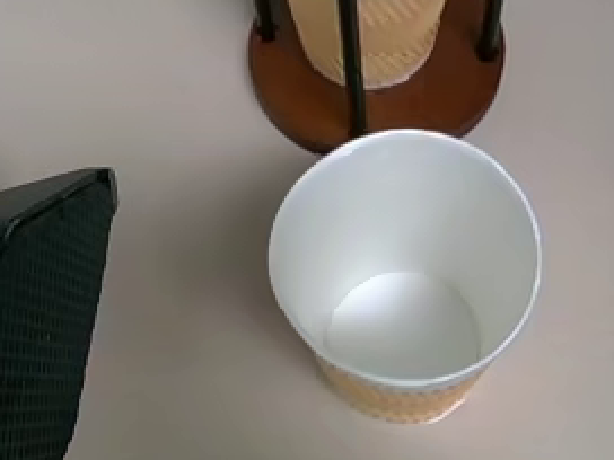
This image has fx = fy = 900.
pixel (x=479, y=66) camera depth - 0.354 metres.
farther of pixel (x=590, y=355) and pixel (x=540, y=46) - Pixel (x=540, y=46).
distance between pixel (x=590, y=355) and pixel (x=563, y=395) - 0.018 metres.
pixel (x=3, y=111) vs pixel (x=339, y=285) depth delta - 0.052 metres.
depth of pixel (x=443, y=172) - 0.270 metres.
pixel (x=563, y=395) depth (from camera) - 0.312 metres.
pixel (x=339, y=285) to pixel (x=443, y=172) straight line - 0.068 metres.
